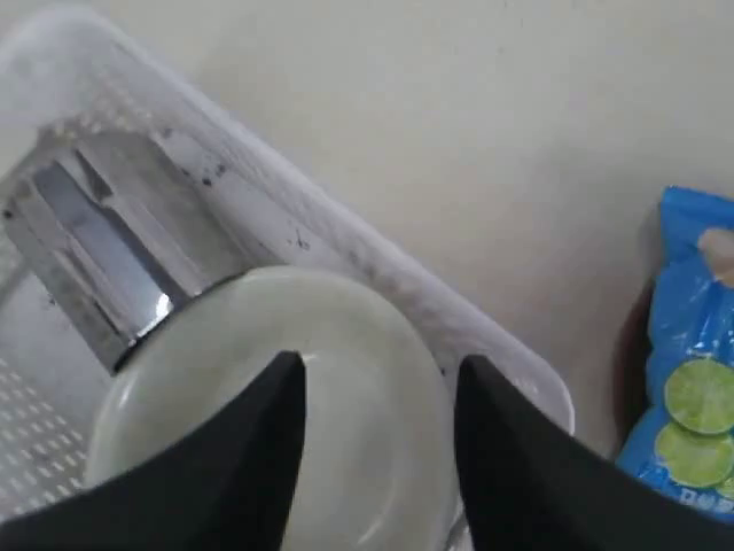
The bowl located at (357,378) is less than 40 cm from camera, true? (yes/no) yes
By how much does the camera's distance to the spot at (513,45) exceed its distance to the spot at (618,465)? 5.2 cm behind.
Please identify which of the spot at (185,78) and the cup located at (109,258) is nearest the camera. The cup located at (109,258) is closer.
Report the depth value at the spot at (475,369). The spot at (475,369) sits about 10.8 cm away.
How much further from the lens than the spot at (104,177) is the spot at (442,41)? The spot at (442,41) sits 7.5 cm further back.
